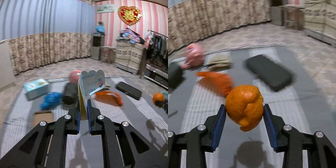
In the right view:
the orange peel ball seen at (244,107) grip opening ... 3.8 cm
camera proximity the mat seen at (200,103) vs the orange peel ball seen at (244,107) ... the orange peel ball
